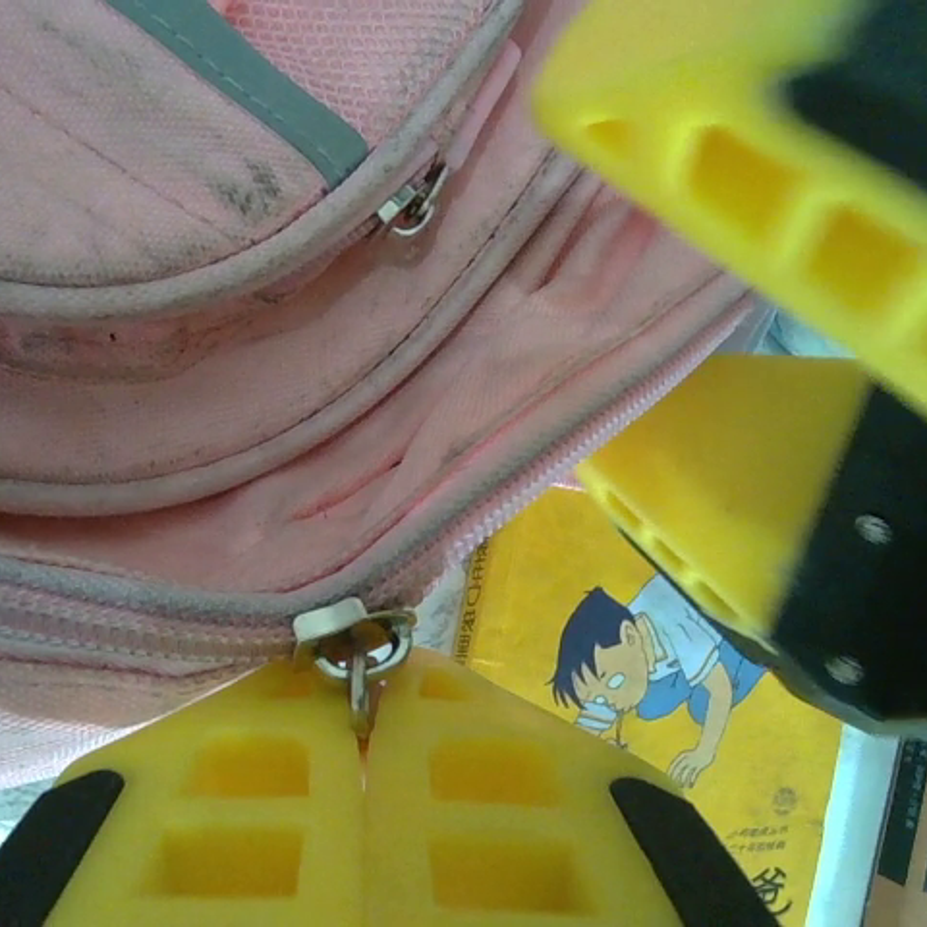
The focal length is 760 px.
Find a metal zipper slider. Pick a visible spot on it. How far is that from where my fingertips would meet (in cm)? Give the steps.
Where the fingertips would meet: pixel (366, 695), depth: about 9.5 cm
Metal zipper slider: pixel (354, 646), depth: about 8.8 cm
Forward = object depth - fingertip depth = 8.8 - 9.5 = -0.7 cm
Right of the fingertips: about -0.1 cm
Down from the fingertips: about -0.8 cm
Total distance = sqrt(forward^2 + right^2 + down^2) = sqrt((-0.7)^2 + (-0.1)^2 + (-0.8)^2) = 1.1 cm
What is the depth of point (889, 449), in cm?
13.3
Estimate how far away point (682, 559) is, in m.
0.144
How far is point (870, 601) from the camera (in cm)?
12.9
